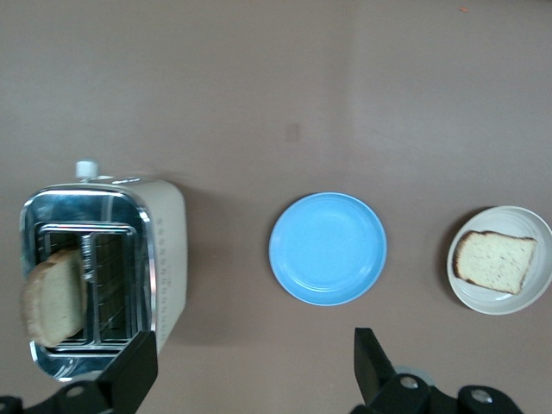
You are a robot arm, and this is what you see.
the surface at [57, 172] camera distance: 21.5 inches
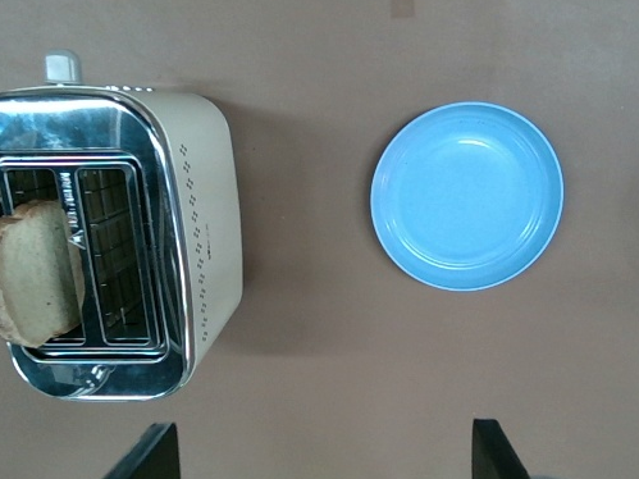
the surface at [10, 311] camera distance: 14.0 inches
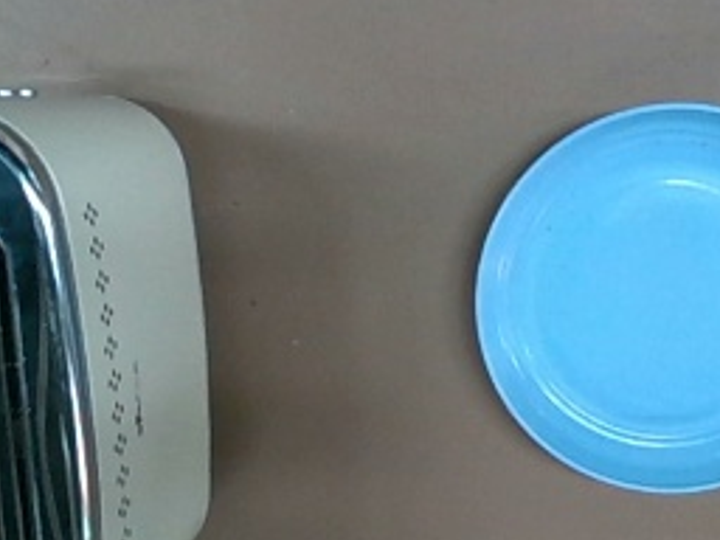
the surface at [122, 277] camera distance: 17.8 inches
